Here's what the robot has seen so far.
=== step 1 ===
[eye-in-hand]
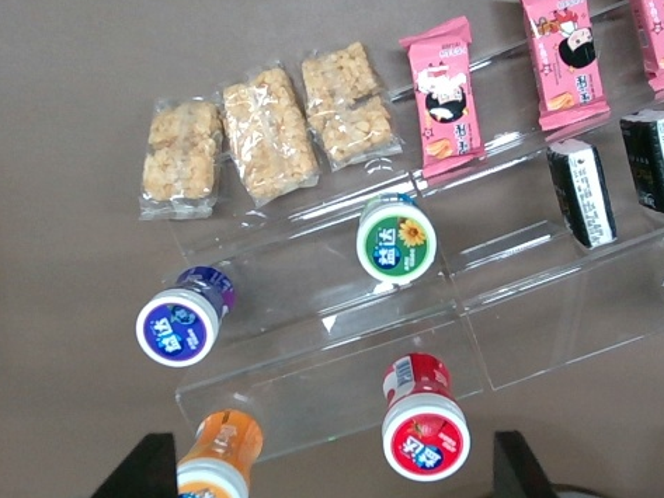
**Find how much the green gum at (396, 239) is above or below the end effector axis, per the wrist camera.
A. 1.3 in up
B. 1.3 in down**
A. 1.3 in up

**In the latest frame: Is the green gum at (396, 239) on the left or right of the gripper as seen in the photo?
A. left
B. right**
B. right

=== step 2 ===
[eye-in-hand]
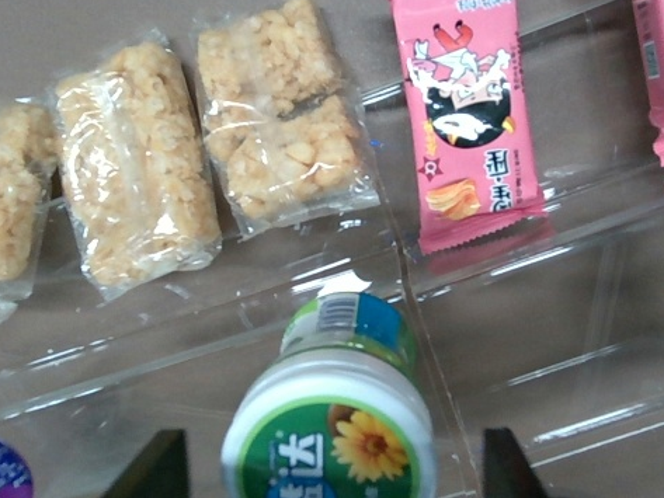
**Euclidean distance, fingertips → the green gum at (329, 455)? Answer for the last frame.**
1.0 in

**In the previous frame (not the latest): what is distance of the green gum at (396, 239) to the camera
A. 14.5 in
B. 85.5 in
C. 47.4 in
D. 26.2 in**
A. 14.5 in

